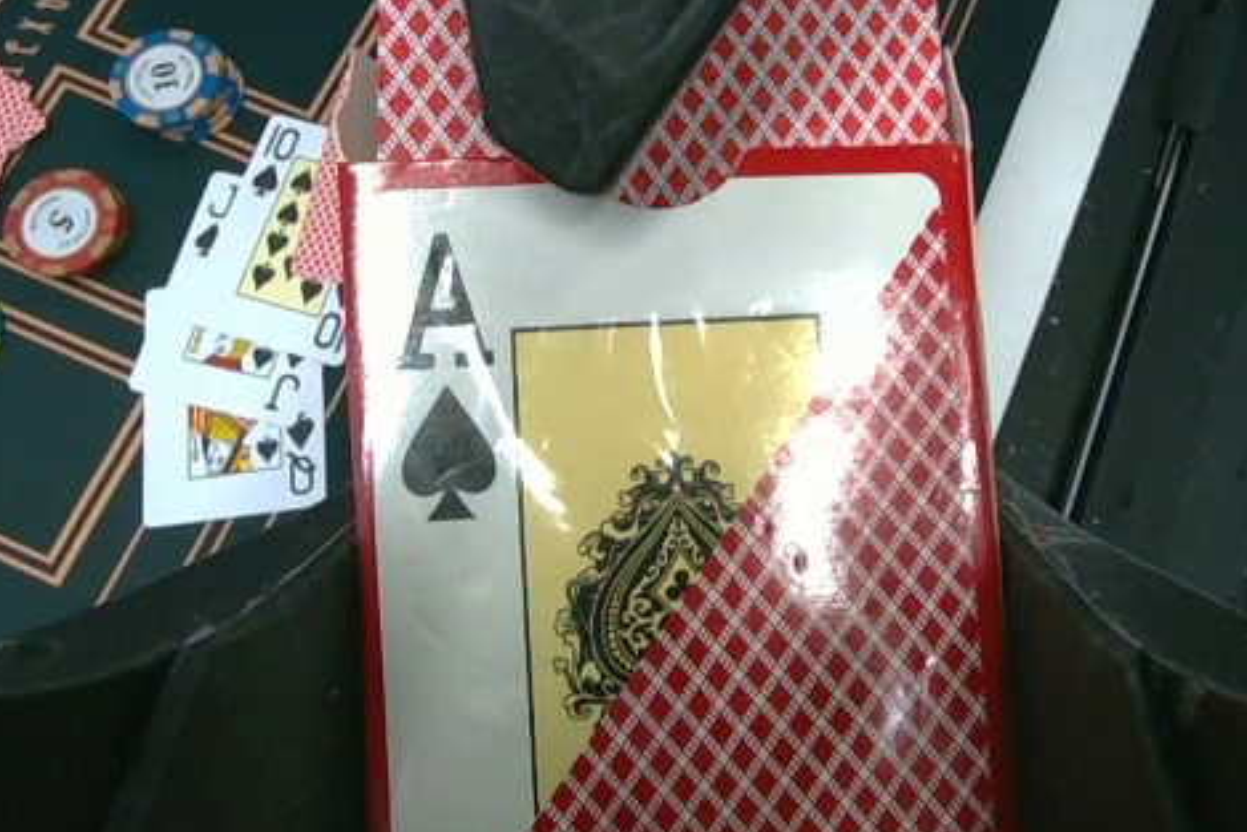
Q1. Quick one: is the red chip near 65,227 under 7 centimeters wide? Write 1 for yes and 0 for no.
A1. 1

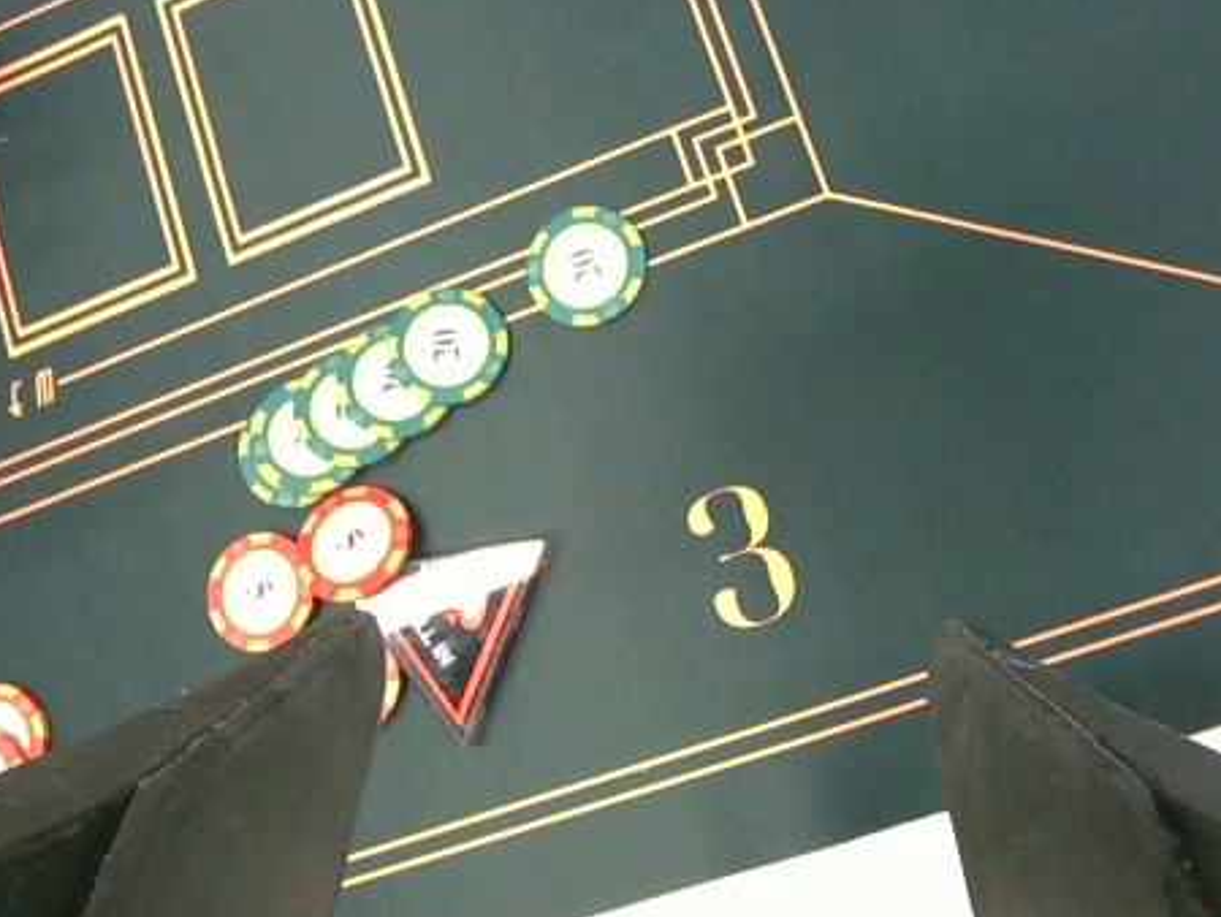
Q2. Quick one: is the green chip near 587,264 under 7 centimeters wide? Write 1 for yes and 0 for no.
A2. 1

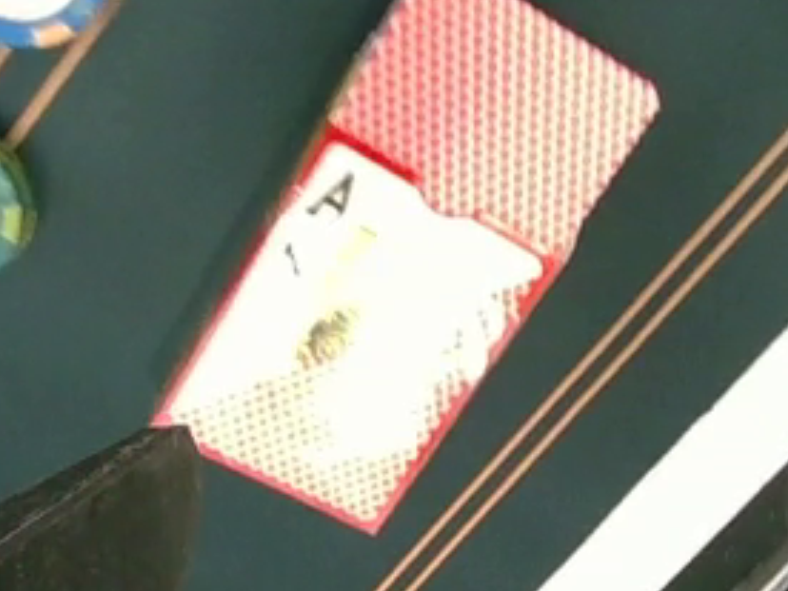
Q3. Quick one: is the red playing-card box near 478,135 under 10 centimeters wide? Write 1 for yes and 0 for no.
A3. 1

